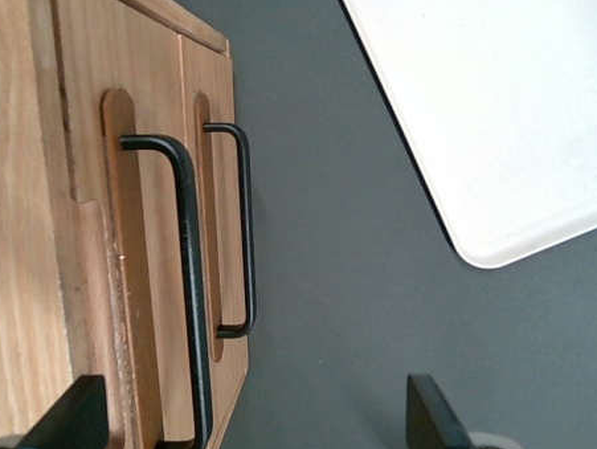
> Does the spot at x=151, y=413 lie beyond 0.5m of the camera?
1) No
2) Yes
1)
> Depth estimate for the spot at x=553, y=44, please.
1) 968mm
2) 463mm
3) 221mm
2)
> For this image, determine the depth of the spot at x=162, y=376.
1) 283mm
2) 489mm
1)
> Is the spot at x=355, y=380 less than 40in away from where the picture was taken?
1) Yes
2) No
1)
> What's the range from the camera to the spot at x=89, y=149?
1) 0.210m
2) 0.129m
1)
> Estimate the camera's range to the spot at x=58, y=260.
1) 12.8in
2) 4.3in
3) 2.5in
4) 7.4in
4)
